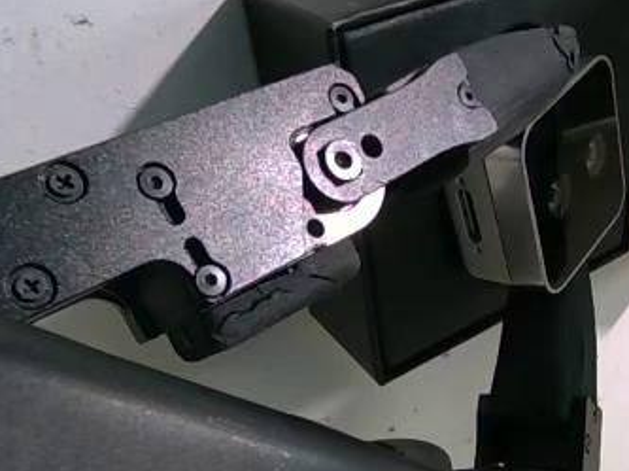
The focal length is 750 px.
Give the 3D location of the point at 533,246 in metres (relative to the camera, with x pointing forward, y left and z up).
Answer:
(0.139, -0.042, -0.002)

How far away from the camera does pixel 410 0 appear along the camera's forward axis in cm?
13.5

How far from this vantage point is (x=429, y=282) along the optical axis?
0.555 feet

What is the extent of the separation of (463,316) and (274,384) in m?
0.066

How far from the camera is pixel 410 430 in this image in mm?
264

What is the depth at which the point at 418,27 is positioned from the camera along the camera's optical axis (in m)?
0.136

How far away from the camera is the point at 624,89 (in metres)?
0.172

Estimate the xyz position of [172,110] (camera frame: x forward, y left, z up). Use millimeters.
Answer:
(165, 29, 26)

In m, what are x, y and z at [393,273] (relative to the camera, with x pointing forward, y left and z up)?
(0.162, -0.018, -0.008)

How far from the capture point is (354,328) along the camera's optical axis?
175 mm

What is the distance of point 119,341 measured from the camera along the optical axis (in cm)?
17.4

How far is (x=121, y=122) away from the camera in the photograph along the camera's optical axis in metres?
0.161

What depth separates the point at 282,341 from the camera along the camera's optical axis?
0.690 feet
